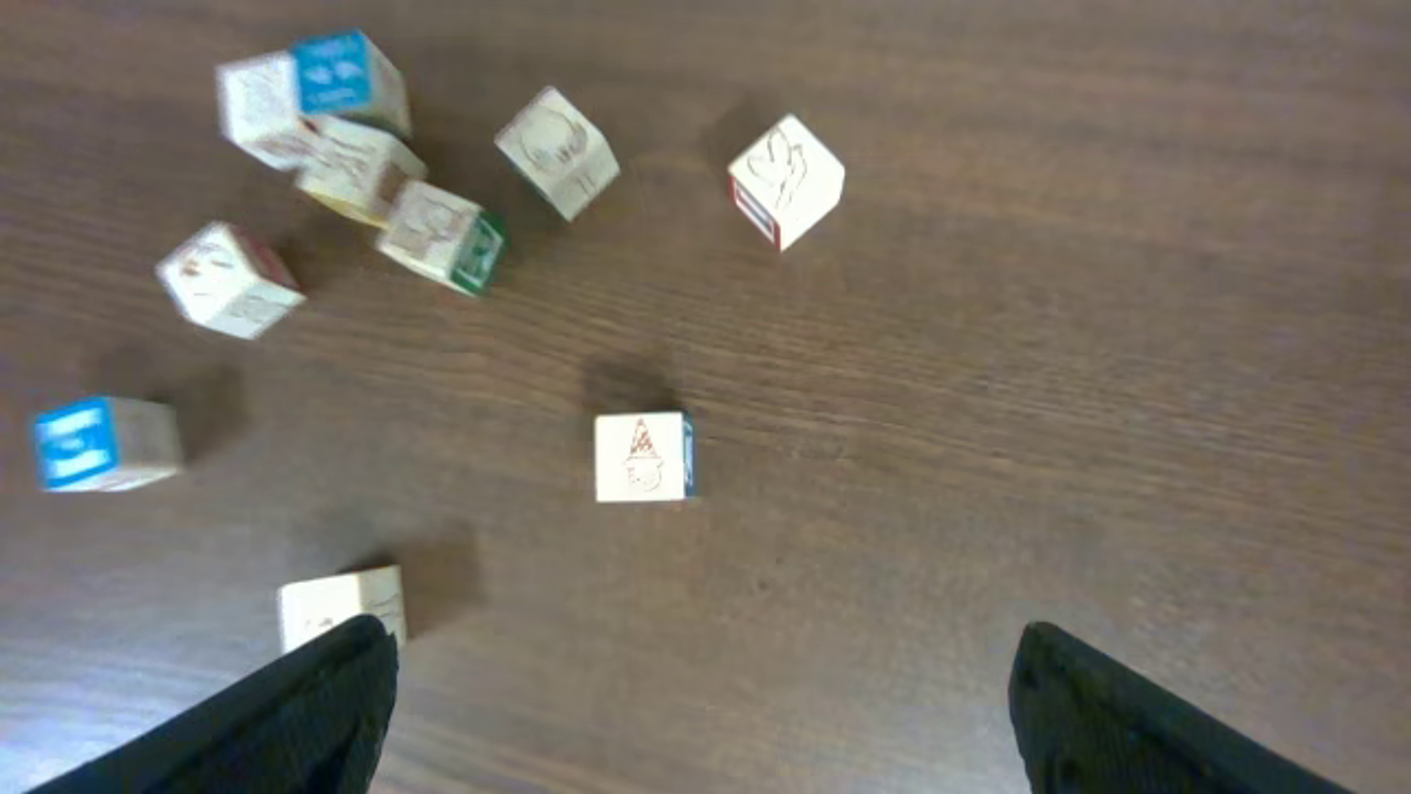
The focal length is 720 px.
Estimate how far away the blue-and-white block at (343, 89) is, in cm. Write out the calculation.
Physical size ≈ 4.1 cm
Endpoints: (300, 96), (403, 80)
Apparent size = √((403 - 300)² + (96 - 80)²) = 104 px
Distance = focal length × physical size / apparent size = 720 × 4.1 / 104 = 28.4 cm
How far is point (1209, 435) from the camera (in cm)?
25.5
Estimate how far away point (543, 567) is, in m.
0.27
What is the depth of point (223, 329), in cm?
28.3
